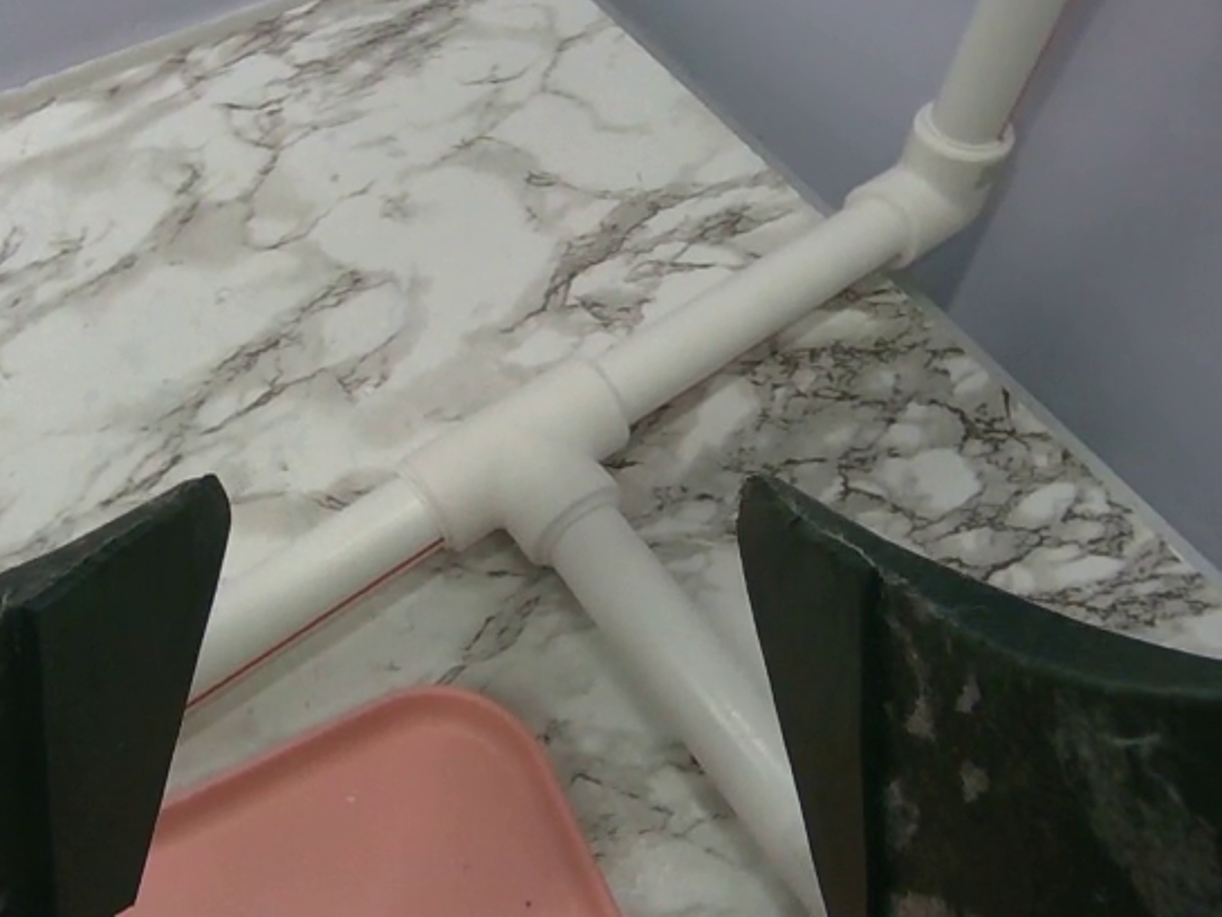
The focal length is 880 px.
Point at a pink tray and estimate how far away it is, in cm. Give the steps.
Location: (422, 806)
Opposite edges: (176, 802), (566, 802)
Size in the image = 566 - 176 = 390 px
Physical size ~ 10.4 cm
Distance = focal length * physical size / size in the image = 880 * 10.4 / 390 = 23.5 cm
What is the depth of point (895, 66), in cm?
33.3
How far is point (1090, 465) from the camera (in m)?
0.29
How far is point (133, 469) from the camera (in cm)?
30.2
